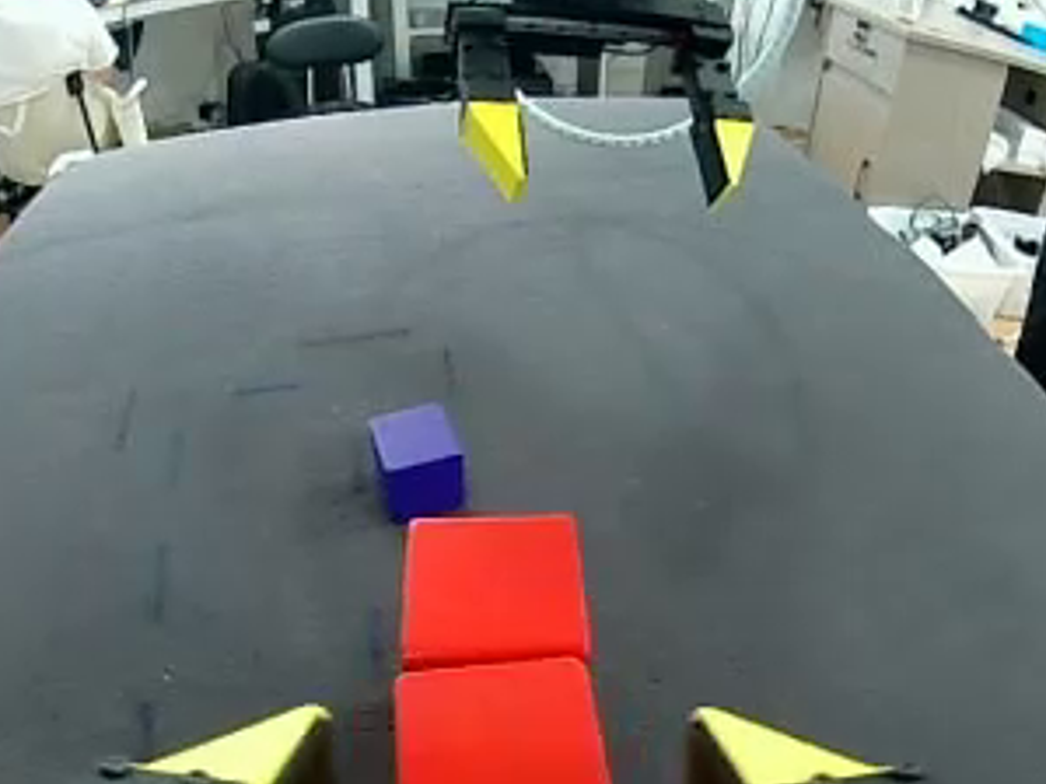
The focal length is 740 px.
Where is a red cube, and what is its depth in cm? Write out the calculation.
Position in the image: (491, 582)
Edges: (404, 595), (583, 588)
Apparent span = sqrt((583 - 404)^2 + (595 - 588)^2) = 179 px
True span: about 3.0 cm
Depth = focal length * true span / apparent span = 740 * 3.0 / 179 = 12.4 cm
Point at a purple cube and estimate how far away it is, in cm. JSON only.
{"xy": [414, 442], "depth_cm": 27.5}
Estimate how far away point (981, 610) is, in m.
0.252
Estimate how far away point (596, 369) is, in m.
0.358
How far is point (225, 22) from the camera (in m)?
2.223
